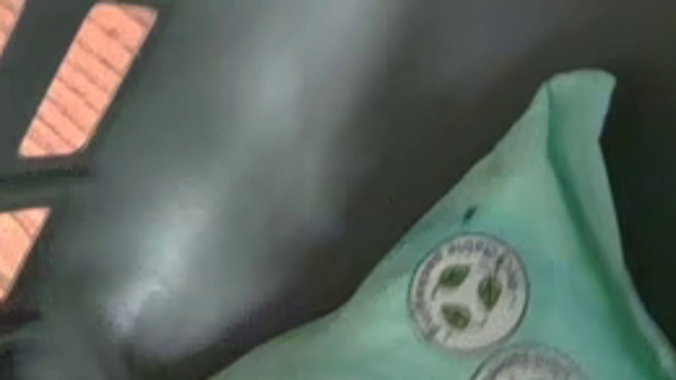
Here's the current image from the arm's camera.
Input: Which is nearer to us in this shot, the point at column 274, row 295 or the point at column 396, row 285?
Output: the point at column 396, row 285
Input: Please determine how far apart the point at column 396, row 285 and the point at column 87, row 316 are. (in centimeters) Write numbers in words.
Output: seven centimetres
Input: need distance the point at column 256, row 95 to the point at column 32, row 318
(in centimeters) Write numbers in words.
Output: six centimetres
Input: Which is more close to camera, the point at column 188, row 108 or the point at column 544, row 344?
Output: the point at column 544, row 344
